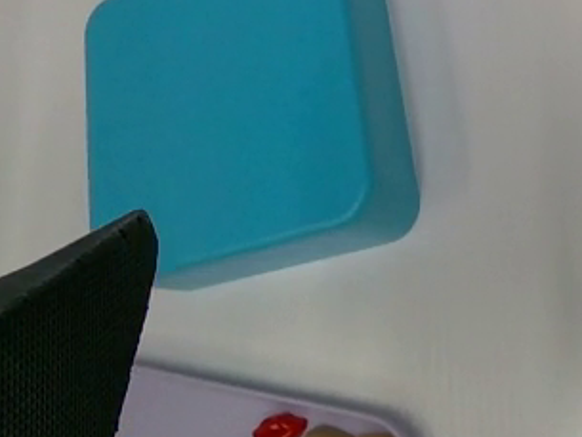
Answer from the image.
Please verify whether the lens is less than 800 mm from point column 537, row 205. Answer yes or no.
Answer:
Yes.
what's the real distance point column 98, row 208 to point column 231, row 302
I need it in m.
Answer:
0.096 m.
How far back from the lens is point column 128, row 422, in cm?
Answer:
49.6 cm.
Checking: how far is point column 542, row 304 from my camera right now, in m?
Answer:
0.371 m.
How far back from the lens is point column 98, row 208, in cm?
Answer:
45.0 cm.
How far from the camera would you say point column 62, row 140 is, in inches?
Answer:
22.6 in.
